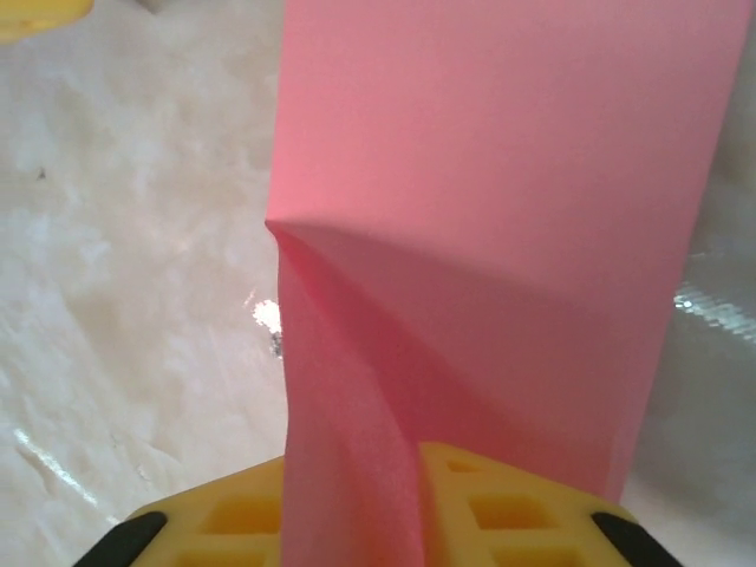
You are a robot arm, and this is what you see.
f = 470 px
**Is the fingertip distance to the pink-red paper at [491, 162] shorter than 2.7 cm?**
no

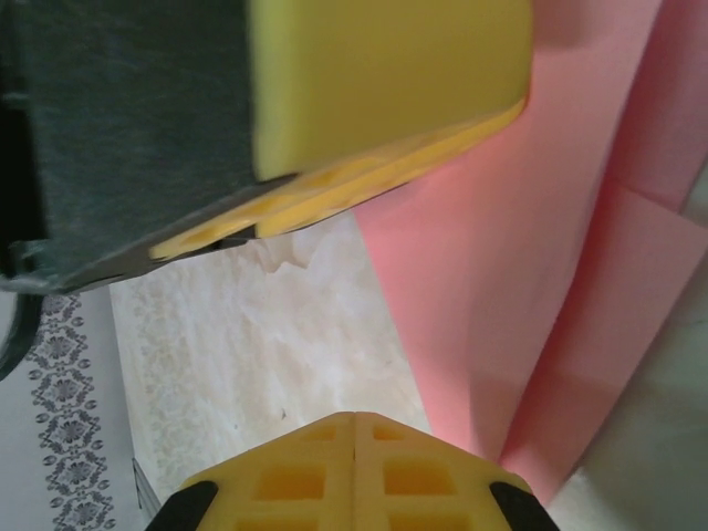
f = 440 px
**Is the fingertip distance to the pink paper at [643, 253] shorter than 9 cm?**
yes

